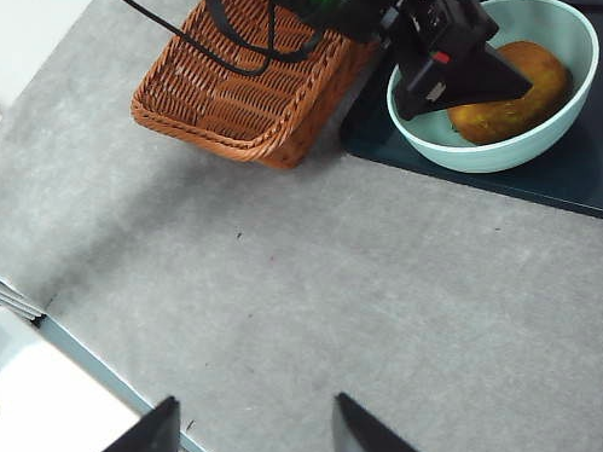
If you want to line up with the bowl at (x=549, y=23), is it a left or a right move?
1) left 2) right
2
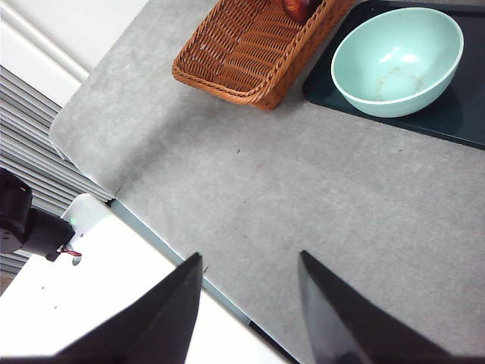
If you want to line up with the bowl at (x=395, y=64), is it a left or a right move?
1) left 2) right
2
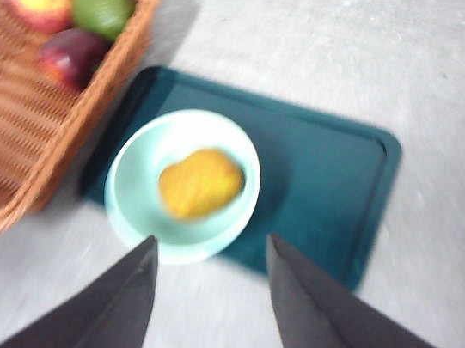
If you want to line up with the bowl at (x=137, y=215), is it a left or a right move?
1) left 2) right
1
